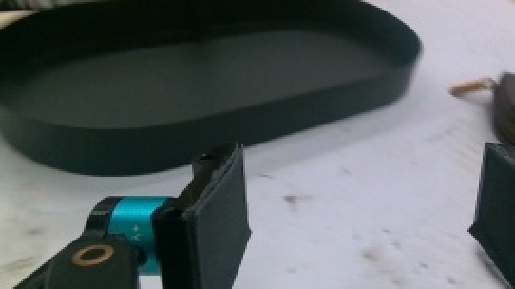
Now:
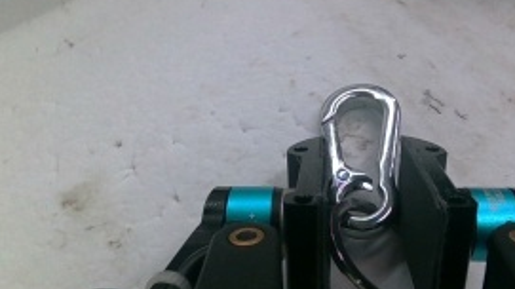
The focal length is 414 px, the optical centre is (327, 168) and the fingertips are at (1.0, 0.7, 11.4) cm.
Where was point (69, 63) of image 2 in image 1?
[349, 182]
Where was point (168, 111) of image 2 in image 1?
[409, 218]
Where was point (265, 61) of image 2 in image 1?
[456, 202]
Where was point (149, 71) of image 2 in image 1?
[394, 195]
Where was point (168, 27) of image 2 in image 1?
[398, 173]
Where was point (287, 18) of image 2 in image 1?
[464, 180]
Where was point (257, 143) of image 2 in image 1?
[460, 245]
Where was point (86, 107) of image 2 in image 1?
[364, 207]
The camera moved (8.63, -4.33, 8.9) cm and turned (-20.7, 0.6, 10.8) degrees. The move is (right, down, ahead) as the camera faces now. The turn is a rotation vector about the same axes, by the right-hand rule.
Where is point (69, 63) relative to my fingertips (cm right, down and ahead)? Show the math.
Match in image 1: (349, 182)
Lens distortion: small
Without the rotation = (349, 182) rotated by (20.7, -0.6, -10.8) degrees = (333, 24)
Disparity in x = 333 - 69 = 264 px
Pixels from centre = 333 - 327 = 6 px
Depth = (focal length × move right - pixels from centre × move ahead) / disparity = (414 × 8.63 - 6 × 8.9) / 264 = (3572.82 - 53.4) / 264 = 3519.42 / 264 = 13.3 cm
Right of the camera = (x - centre x) × depth / focal length = (69 - 327) × 13.3 / 414 = -8.3 cm
Down from the camera = (y - centre y) × depth / focal length = (63 - 168) × 13.3 / 414 = -3.4 cm
Offset = (right, down, depth) - fingertips = (-8.3, -3.4, 13.3) - (1.0, 0.7, 11.4) = (-9.3, -4.1, 1.9) cm
Between the fingers? no
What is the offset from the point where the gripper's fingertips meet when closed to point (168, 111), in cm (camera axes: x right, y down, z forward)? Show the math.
Match in image 1: (409, 218)
Lens distortion: small
Without the rotation = (409, 218) rotated by (20.7, -0.6, -10.8) degrees = (400, 51)
Disparity in x = 400 - 168 = 232 px
Pixels from centre = 400 - 327 = 73 px
Depth = (focal length × move right - pixels from centre × move ahead) / disparity = (414 × 8.63 - 73 × 8.9) / 232 = (3572.82 - 649.7) / 232 = 2923.12 / 232 = 12.6 cm
Right of the camera = (x - centre x) × depth / focal length = (168 - 327) × 12.6 / 414 = -4.8 cm
Down from the camera = (y - centre y) × depth / focal length = (111 - 168) × 12.6 / 414 = -1.7 cm
Offset = (right, down, depth) - fingertips = (-4.8, -1.7, 12.6) - (1.0, 0.7, 11.4) = (-5.8, -2.4, 1.2) cm
Between the fingers? no
